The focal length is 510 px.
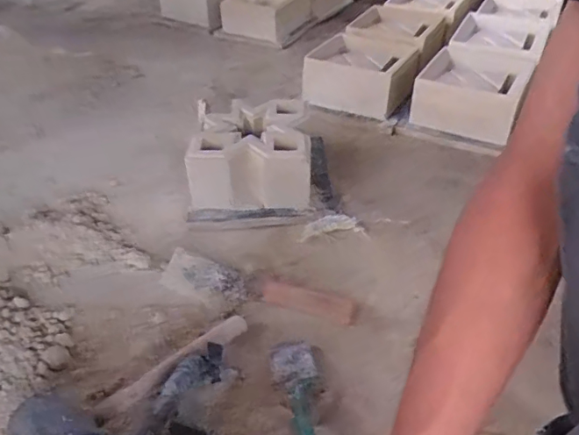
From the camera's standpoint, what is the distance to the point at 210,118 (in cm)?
88.1

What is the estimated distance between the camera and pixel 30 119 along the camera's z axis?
1021mm

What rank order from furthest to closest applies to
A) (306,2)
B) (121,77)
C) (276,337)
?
(306,2), (121,77), (276,337)

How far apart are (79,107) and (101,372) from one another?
0.666 meters

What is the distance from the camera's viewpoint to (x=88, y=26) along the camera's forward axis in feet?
6.393

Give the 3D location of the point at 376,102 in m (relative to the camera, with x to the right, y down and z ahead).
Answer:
(0.189, -0.251, 1.116)

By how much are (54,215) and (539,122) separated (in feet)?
2.460

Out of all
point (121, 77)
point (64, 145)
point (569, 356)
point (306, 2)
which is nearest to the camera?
point (569, 356)

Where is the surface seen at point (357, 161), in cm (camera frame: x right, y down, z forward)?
(13.6, -11.2, 103.1)

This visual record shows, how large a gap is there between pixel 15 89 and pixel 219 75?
0.476 m

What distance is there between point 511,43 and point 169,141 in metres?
0.851

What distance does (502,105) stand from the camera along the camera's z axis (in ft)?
3.443

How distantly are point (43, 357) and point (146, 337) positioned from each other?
0.125 metres

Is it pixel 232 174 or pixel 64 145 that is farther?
pixel 64 145

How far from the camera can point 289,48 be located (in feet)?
5.106

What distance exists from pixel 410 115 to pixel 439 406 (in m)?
0.840

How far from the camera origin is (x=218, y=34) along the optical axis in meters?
1.537

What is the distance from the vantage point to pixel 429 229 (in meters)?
0.857

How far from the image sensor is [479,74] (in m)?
1.107

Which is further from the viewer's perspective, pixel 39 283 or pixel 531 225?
pixel 39 283

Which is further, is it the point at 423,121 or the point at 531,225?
the point at 423,121

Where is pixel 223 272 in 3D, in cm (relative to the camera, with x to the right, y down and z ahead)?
(-9.7, 8.1, 75.4)

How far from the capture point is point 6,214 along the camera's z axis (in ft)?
2.910
